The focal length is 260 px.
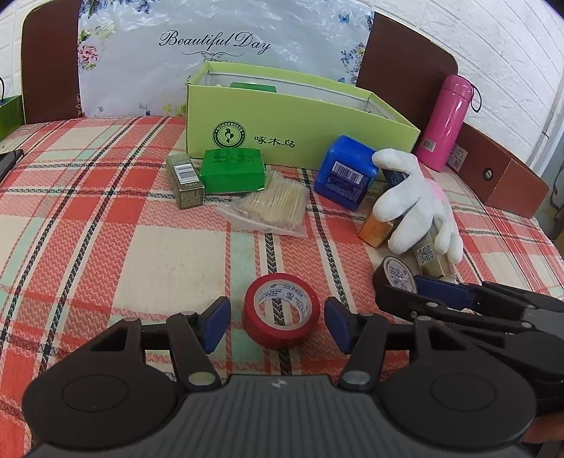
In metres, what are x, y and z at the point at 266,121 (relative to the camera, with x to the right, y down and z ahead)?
(-0.012, -0.123, 0.256)

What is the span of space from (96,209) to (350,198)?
25.2 centimetres

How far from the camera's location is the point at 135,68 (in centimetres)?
31.0

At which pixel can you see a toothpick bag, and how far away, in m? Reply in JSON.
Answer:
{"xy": [271, 204], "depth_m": 0.230}

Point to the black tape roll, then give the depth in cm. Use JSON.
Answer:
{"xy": [396, 277], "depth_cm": 18.4}

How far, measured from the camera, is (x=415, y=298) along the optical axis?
141 mm

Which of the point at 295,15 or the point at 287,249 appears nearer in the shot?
the point at 287,249

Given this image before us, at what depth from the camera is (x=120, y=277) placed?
0.527 feet

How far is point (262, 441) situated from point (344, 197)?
0.253m

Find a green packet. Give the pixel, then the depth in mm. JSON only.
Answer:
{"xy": [232, 171], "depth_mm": 229}

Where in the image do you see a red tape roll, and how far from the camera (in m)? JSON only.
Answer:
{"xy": [281, 310], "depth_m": 0.169}

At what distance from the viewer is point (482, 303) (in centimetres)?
14.9

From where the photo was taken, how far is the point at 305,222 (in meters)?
0.241

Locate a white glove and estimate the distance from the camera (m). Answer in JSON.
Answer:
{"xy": [419, 208], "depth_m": 0.219}

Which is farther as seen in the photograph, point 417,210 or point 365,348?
point 417,210

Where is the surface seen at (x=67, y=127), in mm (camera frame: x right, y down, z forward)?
(-349, -184, 298)

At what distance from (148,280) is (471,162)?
57.0 cm

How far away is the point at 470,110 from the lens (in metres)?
0.429

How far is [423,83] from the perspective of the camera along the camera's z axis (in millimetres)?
373

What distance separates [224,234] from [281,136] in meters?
0.134

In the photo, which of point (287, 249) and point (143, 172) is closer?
point (287, 249)

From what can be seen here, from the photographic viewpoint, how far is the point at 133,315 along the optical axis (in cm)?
14.4

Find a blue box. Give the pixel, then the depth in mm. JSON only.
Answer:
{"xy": [343, 175], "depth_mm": 252}
